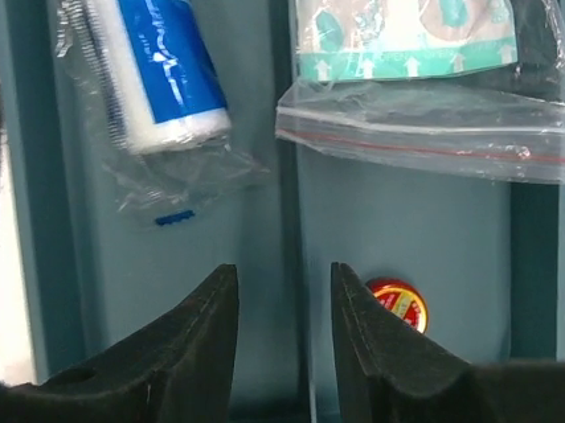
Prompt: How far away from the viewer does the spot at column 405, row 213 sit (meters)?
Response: Around 0.174 m.

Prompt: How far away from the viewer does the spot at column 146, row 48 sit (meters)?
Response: Around 0.134 m.

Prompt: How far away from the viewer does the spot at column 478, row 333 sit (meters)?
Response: Around 0.180 m.

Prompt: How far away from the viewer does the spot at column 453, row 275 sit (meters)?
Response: Around 0.177 m.

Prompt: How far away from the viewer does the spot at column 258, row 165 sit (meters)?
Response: Around 0.169 m.

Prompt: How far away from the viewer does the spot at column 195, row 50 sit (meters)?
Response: Around 0.139 m.

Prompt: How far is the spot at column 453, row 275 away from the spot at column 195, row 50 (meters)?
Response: Around 0.112 m.

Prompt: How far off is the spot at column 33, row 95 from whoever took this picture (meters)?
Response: Around 0.149 m.

